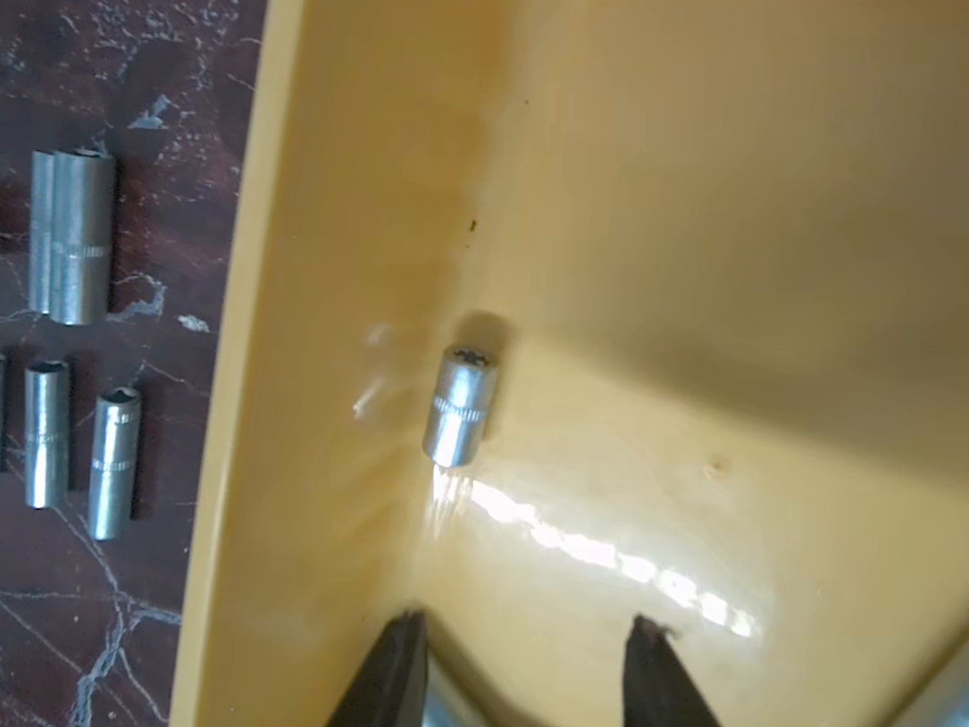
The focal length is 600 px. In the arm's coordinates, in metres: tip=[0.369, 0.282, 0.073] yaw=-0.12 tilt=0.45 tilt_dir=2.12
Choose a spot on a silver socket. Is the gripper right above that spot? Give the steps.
Silver socket: at (116, 405)
Spot straight below the gripper: (586, 503)
Error right in the picture ≈ -0.145 m
Error up in the picture ≈ 0.012 m
Picture right, in the arm's axes = (cos(yaw), sin(yaw)) = (cos(-0.12), sin(-0.12)) = (0.993, -0.120)
Picture up, in the arm's axes = (-sin(yaw), cos(yaw)) = (0.120, 0.993)
Move = error right × picture right + error up × picture up = -0.145 × (0.993, -0.120) + 0.012 × (0.120, 0.993) = (-0.143, 0.029) m
Target = tip + move = (0.369, 0.282) + (-0.143, 0.029) = (0.226, 0.311) m
Distance to move = √((-0.143)² + 0.029²) = 0.146 m
Lined up (within 0.02 m)? 0.146 ≥ 0.02, so no
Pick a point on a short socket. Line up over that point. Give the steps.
Short socket: at (462, 401)
Spot straight below the gripper: (586, 503)
Error right in the picture ≈ -0.027 m
Error up in the picture ≈ 0.025 m
Picture right, in the arm's axes = (cos(yaw), sin(yaw)) = (cos(-0.12), sin(-0.12)) = (0.993, -0.120)
Picture up, in the arm's axes = (-sin(yaw), cos(yaw)) = (0.120, 0.993)
Move = error right × picture right + error up × picture up = -0.027 × (0.993, -0.120) + 0.025 × (0.120, 0.993) = (-0.024, 0.028) m
Target = tip + move = (0.369, 0.282) + (-0.024, 0.028) = (0.345, 0.310) m
Distance to move = √((-0.024)² + 0.028²) = 0.037 m
Lined up before moving (within 0.02 m)? 0.037 ≥ 0.02, so no
